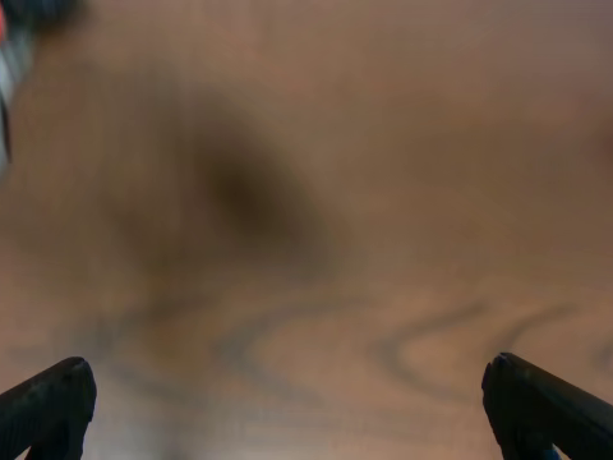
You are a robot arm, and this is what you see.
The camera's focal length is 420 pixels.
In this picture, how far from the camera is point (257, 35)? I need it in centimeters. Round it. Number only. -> 36
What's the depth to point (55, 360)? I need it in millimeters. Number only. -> 249
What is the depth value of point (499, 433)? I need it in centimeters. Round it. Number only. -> 9
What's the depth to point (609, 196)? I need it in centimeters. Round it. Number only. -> 41
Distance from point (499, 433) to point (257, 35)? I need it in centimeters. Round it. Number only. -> 36
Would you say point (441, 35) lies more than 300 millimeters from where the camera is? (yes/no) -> Yes
